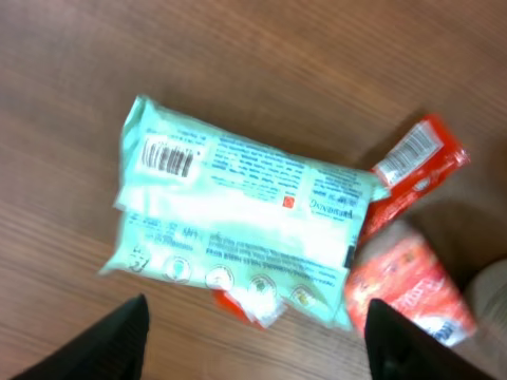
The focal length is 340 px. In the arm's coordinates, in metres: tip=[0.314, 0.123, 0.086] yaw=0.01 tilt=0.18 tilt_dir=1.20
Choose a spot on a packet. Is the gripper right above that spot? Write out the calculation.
Packet: at (238, 211)
Going straight down, the gripper lands at: (247, 230)
Error right in the image ~ -0.004 m
Error up in the image ~ 0.009 m
Image right, in the arm's axes = (cos(yaw), sin(yaw)) = (cos(0.01), sin(0.01)) = (1.000, 0.010)
Image up, in the arm's axes = (-sin(yaw), cos(yaw)) = (-0.010, 1.000)
Move = error right * image right + error up * image up = -0.004 * (1.000, 0.010) + 0.009 * (-0.010, 1.000) = (-0.004, 0.009) m
Goal = tip + move = (0.314, 0.123) + (-0.004, 0.009) = (0.310, 0.132) m
Length of the move = sqrt((-0.004)**2 + 0.009**2) = 0.010 m
Lined up (within 0.02 m)? 0.010 < 0.02, so yes
